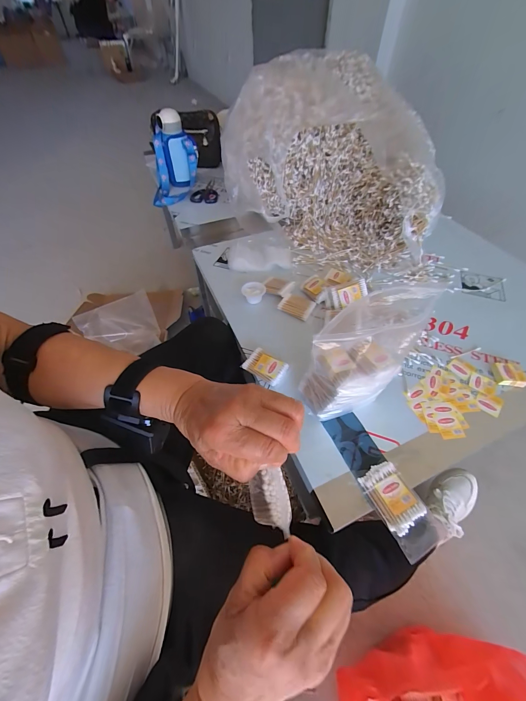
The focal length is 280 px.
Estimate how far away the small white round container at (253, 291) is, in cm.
65.9
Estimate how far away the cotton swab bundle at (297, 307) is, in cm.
63.5
